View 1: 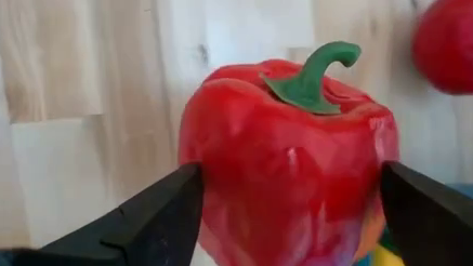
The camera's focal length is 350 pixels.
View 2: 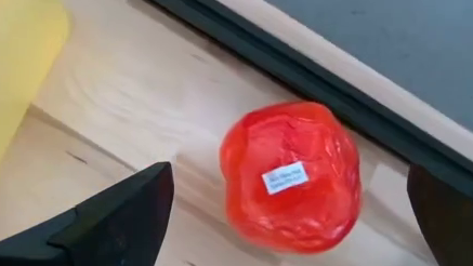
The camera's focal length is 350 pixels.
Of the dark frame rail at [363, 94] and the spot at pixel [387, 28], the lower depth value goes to the dark frame rail at [363, 94].
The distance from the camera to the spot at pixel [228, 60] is 23.5 centimeters.
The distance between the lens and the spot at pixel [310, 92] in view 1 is 11.0 centimeters.
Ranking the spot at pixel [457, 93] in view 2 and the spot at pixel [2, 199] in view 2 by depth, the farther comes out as the spot at pixel [457, 93] in view 2.
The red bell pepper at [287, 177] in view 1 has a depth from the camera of 9.5 centimeters.
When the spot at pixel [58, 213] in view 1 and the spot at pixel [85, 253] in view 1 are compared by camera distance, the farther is the spot at pixel [58, 213] in view 1.
